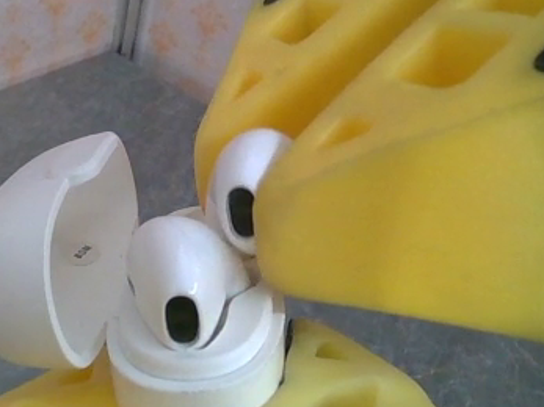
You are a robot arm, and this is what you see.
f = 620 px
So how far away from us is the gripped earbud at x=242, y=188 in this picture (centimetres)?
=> roughly 7.3 centimetres
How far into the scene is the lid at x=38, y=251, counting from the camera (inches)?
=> roughly 2.5 inches
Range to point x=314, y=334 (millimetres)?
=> roughly 89 millimetres
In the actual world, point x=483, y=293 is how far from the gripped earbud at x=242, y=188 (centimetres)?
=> roughly 2.9 centimetres
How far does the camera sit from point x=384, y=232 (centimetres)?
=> roughly 7.0 centimetres
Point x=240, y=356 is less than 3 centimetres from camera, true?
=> no
